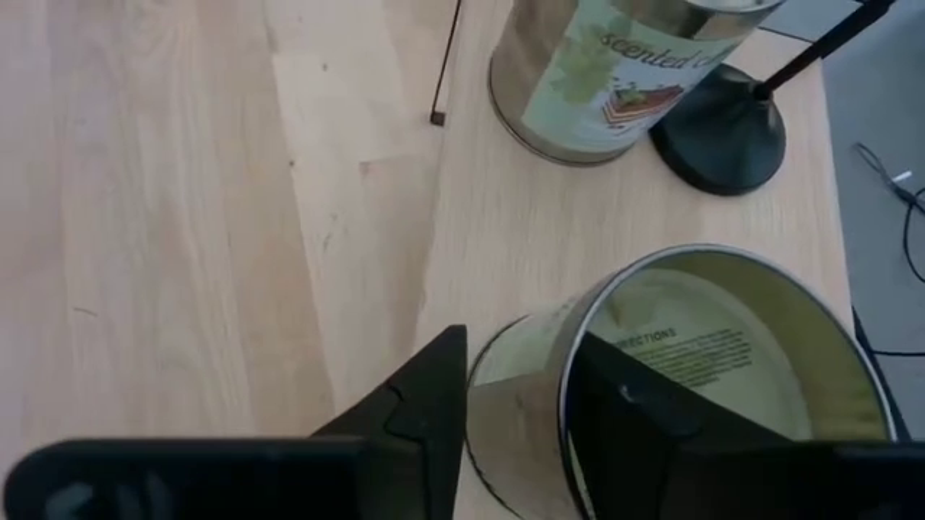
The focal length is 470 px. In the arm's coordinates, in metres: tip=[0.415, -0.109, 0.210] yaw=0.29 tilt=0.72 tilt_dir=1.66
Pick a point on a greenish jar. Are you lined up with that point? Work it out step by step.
Greenish jar: pixel (695, 361)
Spot straight below the gripper: (424, 397)
Offset right in the picture ≈ 0.062 m
Offset up in the picture ≈ -0.001 m
Picture right, in the arm's axes = (cos(yaw), sin(yaw)) = (cos(0.29), sin(0.29)) = (0.958, 0.286)
Picture up, in the arm's axes = (-sin(yaw), cos(yaw)) = (-0.286, 0.958)
Move = offset right · picture right + offset up · picture up = 0.062 · (0.958, 0.286) + (-0.001) · (-0.286, 0.958) = (0.060, 0.017) m
Goal = tip + move = (0.415, -0.109) + (0.060, 0.017) = (0.475, -0.092) m
Distance to move = √(0.060² + 0.017²) = 0.062 m
Lined up (within 0.02 m)? 0.062 ≥ 0.02, so no
